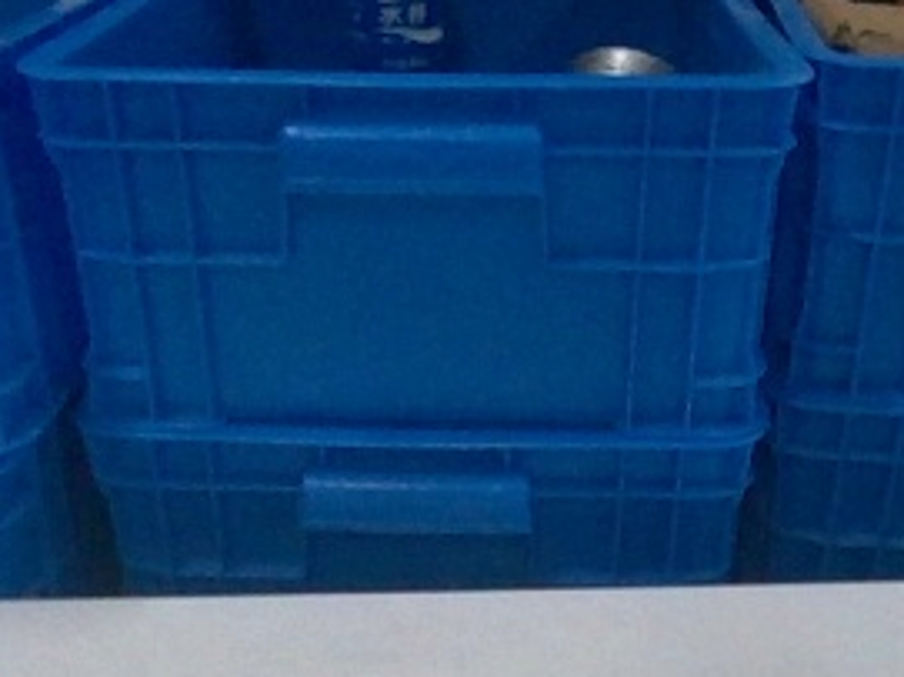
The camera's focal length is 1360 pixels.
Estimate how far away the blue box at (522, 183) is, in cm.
55.9
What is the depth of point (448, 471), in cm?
62.0
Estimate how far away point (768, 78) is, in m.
0.539
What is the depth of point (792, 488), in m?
0.672
